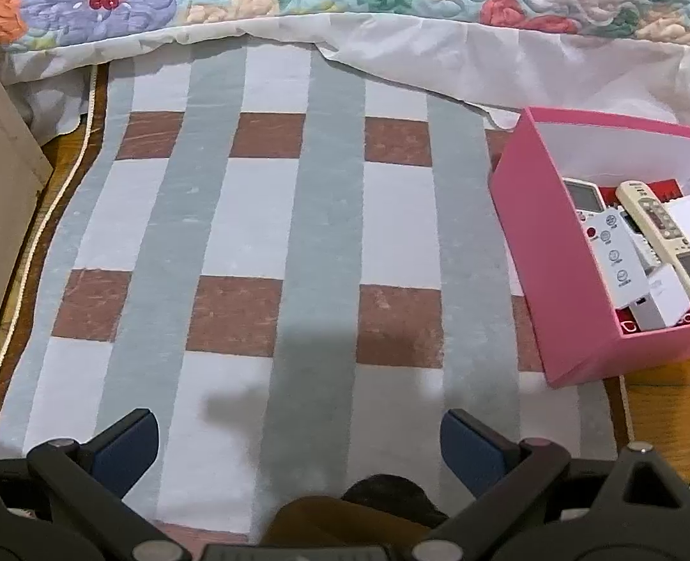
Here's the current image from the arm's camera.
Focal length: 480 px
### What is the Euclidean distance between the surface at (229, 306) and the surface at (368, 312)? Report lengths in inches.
Looks like 4 inches.

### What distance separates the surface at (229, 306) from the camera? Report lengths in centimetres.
The depth is 38 centimetres.

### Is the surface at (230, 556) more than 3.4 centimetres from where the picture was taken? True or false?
True.

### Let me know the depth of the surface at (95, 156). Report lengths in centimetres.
Estimated at 46 centimetres.

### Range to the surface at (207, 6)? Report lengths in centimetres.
I'd say 41 centimetres.

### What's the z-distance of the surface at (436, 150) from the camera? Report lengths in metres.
It's 0.47 metres away.

